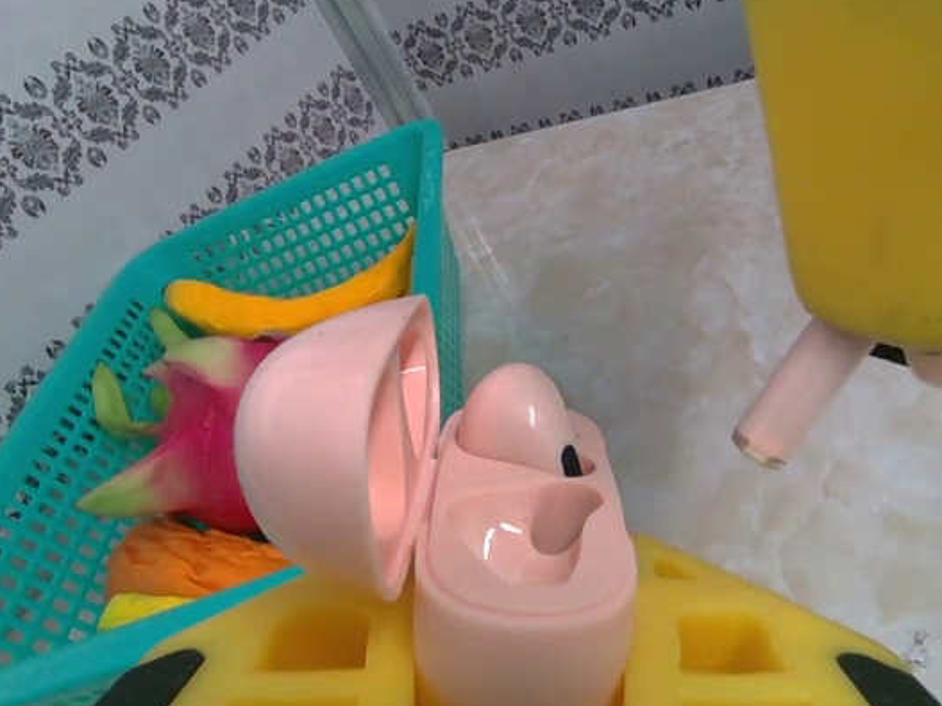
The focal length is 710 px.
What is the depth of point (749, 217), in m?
0.424
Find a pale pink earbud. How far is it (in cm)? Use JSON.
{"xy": [515, 415], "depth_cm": 8.2}
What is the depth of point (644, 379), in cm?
36.3
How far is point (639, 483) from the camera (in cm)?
31.7
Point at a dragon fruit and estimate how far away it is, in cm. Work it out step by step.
Location: (186, 478)
Opposite edges: (169, 511), (185, 339)
Size in pixels = √((185 - 169)² + (511 - 339)²) = 173 px
Actual size ≈ 8.1 cm
Distance = focal length × actual size / size in pixels = 710 × 8.1 / 173 = 33.2 cm
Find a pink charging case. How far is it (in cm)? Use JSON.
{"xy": [499, 504], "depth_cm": 7.3}
